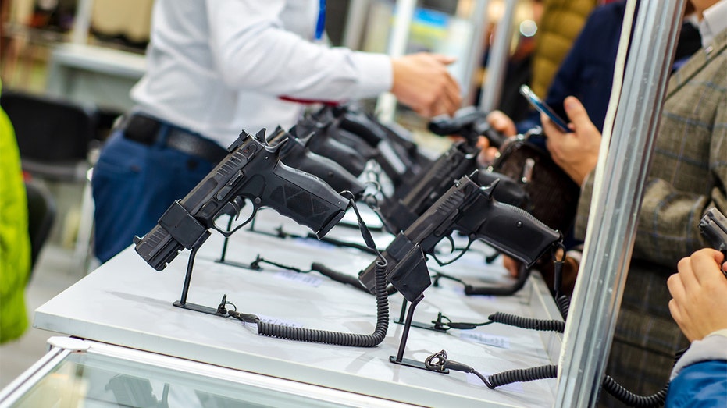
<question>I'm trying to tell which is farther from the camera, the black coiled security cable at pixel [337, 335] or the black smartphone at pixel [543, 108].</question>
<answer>The black smartphone, I'd say.</answer>
